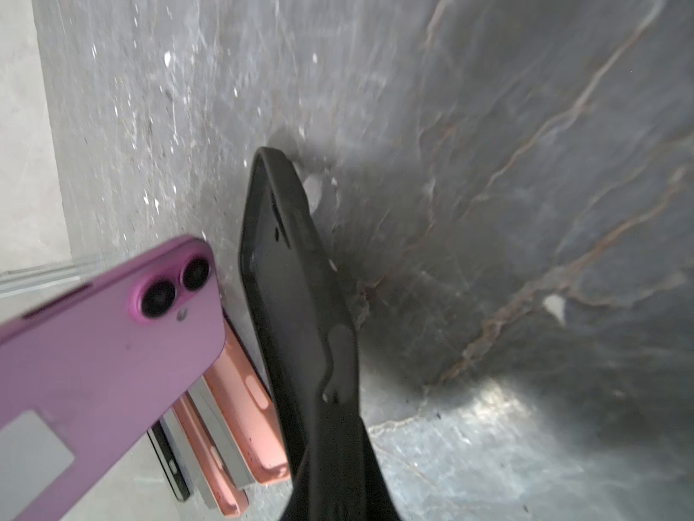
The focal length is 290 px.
pixel x=84, y=90/pixel x=234, y=27 farther from lens	Pixel x=84, y=90
pixel x=552, y=205 depth (from camera)	73 millimeters
less depth (pixel x=206, y=288 vs pixel x=429, y=188)	Pixel x=429, y=188
